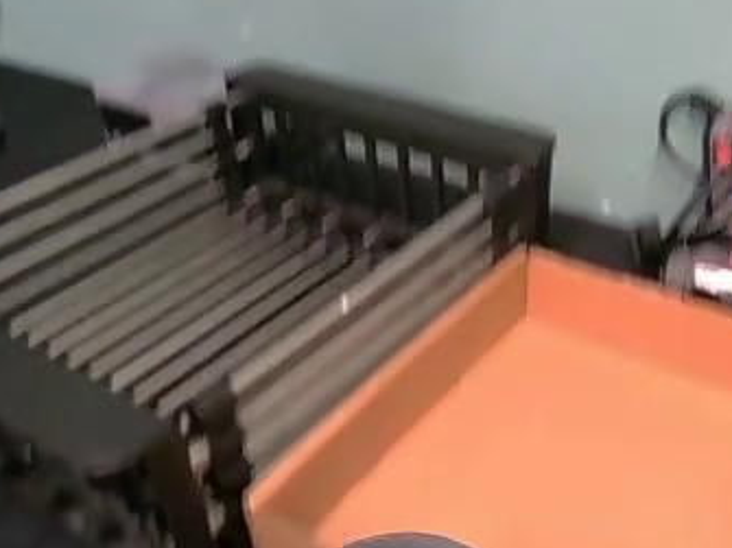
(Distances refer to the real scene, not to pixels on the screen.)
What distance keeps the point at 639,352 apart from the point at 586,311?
3.3 centimetres

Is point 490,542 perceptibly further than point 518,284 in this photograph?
No

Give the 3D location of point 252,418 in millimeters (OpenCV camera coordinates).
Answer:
(-39, 51, 308)

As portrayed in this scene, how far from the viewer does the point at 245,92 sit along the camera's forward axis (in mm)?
526

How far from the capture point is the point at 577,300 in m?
0.418

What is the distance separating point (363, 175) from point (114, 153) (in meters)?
0.134

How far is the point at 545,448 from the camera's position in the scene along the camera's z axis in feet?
1.184

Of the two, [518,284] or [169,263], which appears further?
[169,263]

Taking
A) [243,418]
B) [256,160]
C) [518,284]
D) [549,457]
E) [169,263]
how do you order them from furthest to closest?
[256,160], [169,263], [518,284], [549,457], [243,418]

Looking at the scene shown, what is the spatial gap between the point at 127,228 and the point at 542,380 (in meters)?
0.249

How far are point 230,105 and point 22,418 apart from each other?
0.943ft

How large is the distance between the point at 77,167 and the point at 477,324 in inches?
8.71

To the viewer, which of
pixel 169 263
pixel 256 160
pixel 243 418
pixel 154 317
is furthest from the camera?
pixel 256 160

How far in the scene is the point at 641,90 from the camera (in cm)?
47.5

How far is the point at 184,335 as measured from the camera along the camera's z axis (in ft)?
1.443

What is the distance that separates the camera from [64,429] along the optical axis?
0.897 feet

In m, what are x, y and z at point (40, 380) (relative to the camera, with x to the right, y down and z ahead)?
(-0.105, 0.036, 0.295)

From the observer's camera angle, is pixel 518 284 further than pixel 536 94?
No

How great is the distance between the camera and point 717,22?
43.0 centimetres

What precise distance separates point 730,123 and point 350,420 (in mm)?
251

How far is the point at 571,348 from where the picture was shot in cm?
42.0

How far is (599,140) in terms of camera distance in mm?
507

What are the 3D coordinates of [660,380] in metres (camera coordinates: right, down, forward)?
(0.140, 0.050, 0.392)
